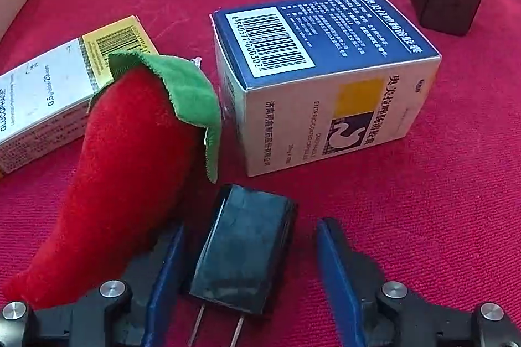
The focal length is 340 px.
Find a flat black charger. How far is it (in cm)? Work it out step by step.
Location: (241, 248)
Edge pixels: (198, 259), (273, 283)
Apparent size = √((273 − 198)² + (283 − 259)²) = 79 px
Physical size ≈ 2.5 cm
Depth = focal length × physical size ÷ apparent size = 340 × 2.5 ÷ 79 = 10.8 cm
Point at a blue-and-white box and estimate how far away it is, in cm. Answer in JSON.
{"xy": [322, 76], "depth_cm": 10.6}
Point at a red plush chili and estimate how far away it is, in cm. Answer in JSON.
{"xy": [127, 181], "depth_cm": 10.1}
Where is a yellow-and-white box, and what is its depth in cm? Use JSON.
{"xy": [50, 98], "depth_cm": 14.2}
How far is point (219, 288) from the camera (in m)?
0.099
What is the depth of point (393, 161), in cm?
14.7
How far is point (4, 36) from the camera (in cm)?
22.0
